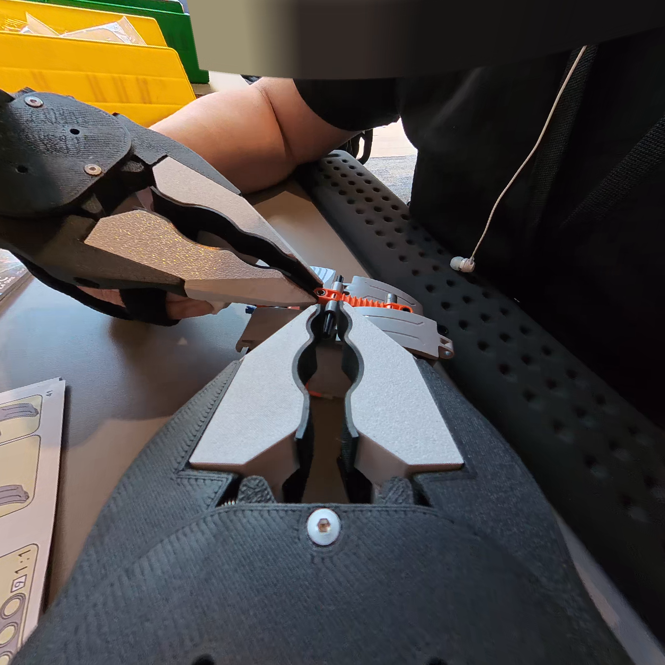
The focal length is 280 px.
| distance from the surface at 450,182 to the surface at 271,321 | 21 centimetres. |
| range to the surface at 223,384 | 9 centimetres. |
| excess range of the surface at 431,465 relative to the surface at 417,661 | 3 centimetres. |
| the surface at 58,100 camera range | 13 centimetres. |
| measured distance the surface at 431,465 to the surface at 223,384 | 6 centimetres. |
